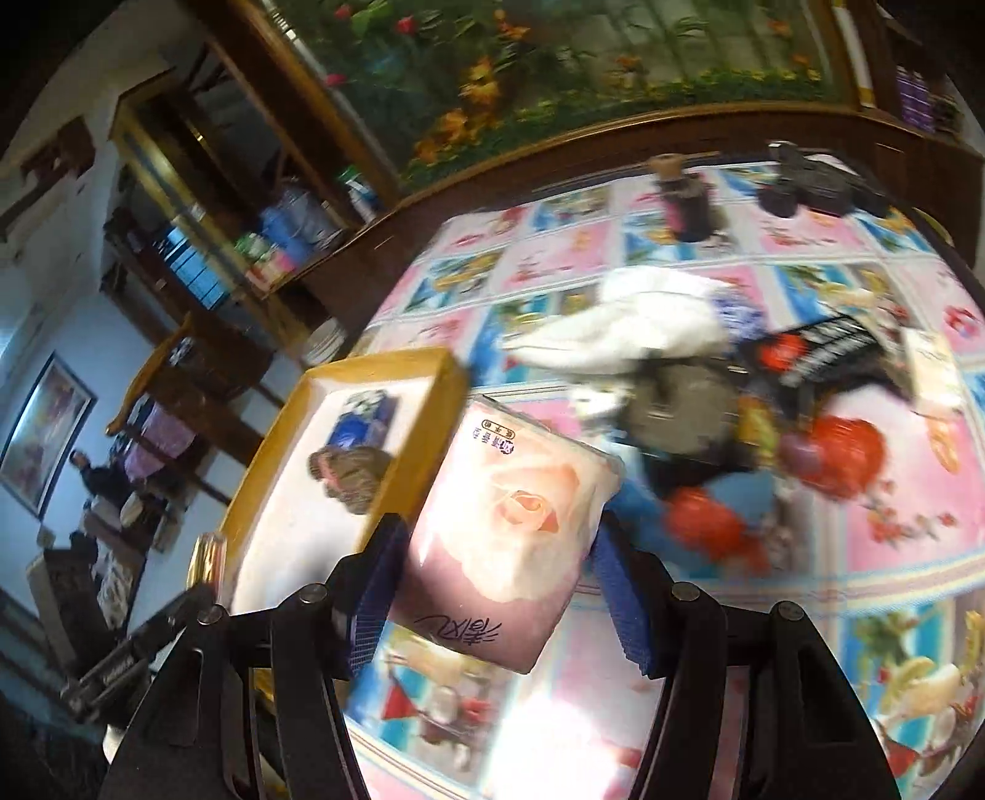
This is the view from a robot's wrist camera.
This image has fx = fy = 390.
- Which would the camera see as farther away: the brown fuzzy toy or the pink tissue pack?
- The brown fuzzy toy.
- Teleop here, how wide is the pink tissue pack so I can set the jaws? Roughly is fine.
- Roughly 5 cm.
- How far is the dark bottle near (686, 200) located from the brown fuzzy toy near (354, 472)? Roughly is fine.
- Roughly 41 cm.
